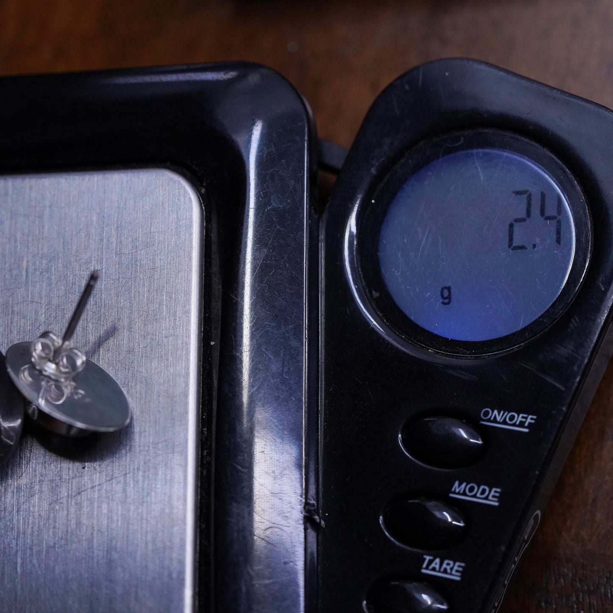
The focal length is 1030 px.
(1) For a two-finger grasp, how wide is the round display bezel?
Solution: Roughly 23 millimeters.
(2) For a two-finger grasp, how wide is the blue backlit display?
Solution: 19 millimeters
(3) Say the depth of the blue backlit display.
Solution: Looks like 96 millimeters.
